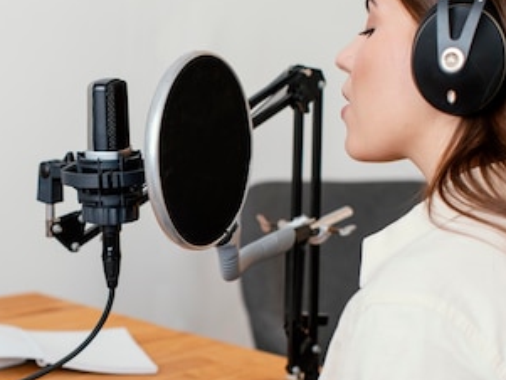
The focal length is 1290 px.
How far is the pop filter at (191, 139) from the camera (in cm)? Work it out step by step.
Opposite edges: (201, 51), (193, 250)
True size across the view ≈ 18.4 cm
Size in pixels = √((201 − 193)² + (250 − 51)²) = 199 px
Depth = focal length × true size ÷ size in pixels = 1290 × 18.4 ÷ 199 = 119.3 cm
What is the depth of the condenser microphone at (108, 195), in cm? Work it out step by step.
Opposite edges: (104, 79), (114, 287)
True size across the view ≈ 19.7 cm
Size in pixels = √((114 − 104)² + (287 − 79)²) = 208 px
Depth = focal length × true size ÷ size in pixels = 1290 × 19.7 ÷ 208 = 122.2 cm
